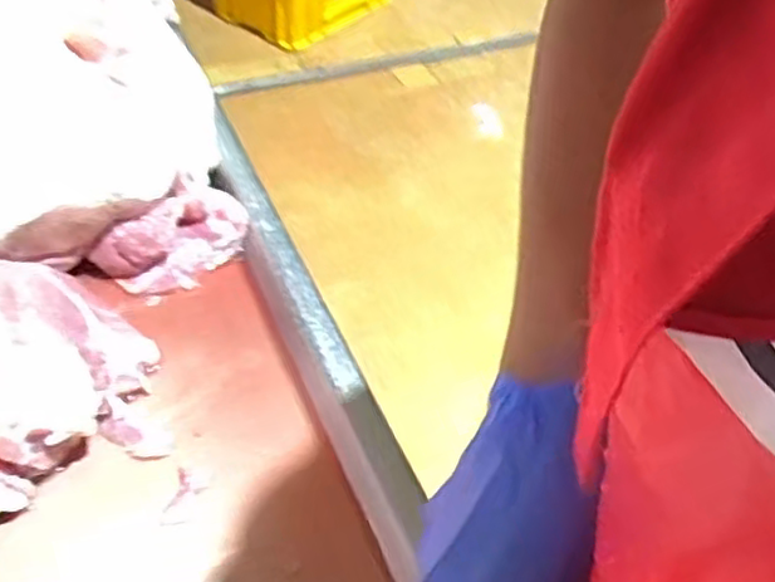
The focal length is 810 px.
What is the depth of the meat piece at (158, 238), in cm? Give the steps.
Endpoints: (116, 281), (237, 200)
Actual span ≈ 11.7 cm
Span in pixels = √((237 − 116)² + (281 − 200)²) = 146 px
Depth = focal length × actual span ÷ span in pixels = 810 × 11.7 ÷ 146 = 64.9 cm
